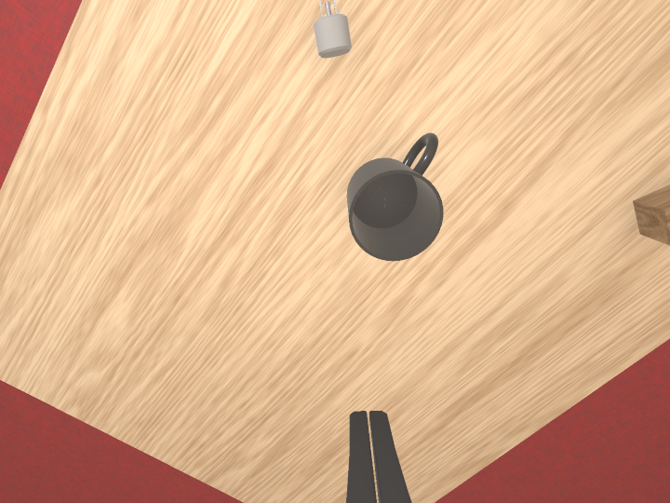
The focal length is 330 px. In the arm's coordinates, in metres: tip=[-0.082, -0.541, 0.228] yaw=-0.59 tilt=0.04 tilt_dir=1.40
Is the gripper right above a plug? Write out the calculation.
Plug: at (332, 33)
Spot straight below the gripper: (347, 204)
Error right in the picture: about -0.015 m
Error up in the picture: about 0.163 m
Picture right, in the arm's axes = (cos(yaw), sin(yaw)) = (cos(-0.59), sin(-0.59)) = (0.831, -0.556)
Picture up, in the arm's axes = (-sin(yaw), cos(yaw)) = (0.556, 0.831)
Move = error right * picture right + error up * picture up = -0.015 * (0.831, -0.556) + 0.163 * (0.556, 0.831) = (0.078, 0.144) m
Target = tip + move = (-0.082, -0.541) + (0.078, 0.144) = (-0.004, -0.397) m
Length of the move = sqrt(0.078^2 + 0.144^2) = 0.164 m
Lined up (within 0.02 m)? 0.164 >= 0.02, so no
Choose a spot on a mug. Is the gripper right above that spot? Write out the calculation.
Mug: at (395, 204)
Spot straight below the gripper: (347, 204)
Error right in the picture: about 0.055 m
Error up in the picture: about 0.000 m
Picture right, in the arm's axes = (cos(yaw), sin(yaw)) = (cos(-0.59), sin(-0.59)) = (0.831, -0.556)
Picture up, in the arm's axes = (-sin(yaw), cos(yaw)) = (0.556, 0.831)
Move = error right * picture right + error up * picture up = 0.055 * (0.831, -0.556) + 0.000 * (0.556, 0.831) = (0.046, -0.031) m
Target = tip + move = (-0.082, -0.541) + (0.046, -0.031) = (-0.036, -0.572) m
Length of the move = sqrt(0.046^2 + (-0.031)^2) = 0.055 m
Lined up (within 0.02 m)? 0.055 >= 0.02, so no
